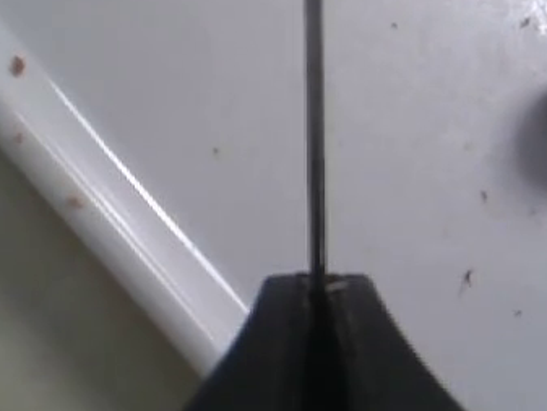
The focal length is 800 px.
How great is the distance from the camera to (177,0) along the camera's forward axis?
18.1 cm

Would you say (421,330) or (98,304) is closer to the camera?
(98,304)

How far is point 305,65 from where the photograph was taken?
189 mm

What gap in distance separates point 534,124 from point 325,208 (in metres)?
0.066

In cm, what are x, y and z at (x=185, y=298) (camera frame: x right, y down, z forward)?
(-1.8, 1.9, 17.0)

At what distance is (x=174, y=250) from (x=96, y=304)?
0.062ft

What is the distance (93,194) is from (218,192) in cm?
2.8

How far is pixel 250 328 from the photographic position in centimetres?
10.0

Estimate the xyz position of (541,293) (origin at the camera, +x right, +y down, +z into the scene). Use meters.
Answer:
(0.068, 0.022, 0.203)

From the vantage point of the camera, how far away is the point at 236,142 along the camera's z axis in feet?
0.596

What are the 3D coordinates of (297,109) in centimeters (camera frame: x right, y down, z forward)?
(0.6, -2.3, 18.8)

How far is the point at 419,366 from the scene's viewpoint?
9.1 cm

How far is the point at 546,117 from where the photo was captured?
0.211 meters

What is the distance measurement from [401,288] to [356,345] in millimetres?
98

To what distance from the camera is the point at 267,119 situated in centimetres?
18.5

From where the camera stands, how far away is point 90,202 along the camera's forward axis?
6.42 inches

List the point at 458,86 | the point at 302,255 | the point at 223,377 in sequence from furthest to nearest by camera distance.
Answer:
the point at 458,86 > the point at 302,255 > the point at 223,377

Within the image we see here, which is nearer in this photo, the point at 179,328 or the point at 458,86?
the point at 179,328

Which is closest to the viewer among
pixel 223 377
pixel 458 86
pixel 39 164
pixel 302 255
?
pixel 223 377

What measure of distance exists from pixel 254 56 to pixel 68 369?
79mm

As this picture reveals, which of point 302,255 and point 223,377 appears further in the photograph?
point 302,255

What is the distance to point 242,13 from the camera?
18.6 centimetres

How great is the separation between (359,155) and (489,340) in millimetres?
55
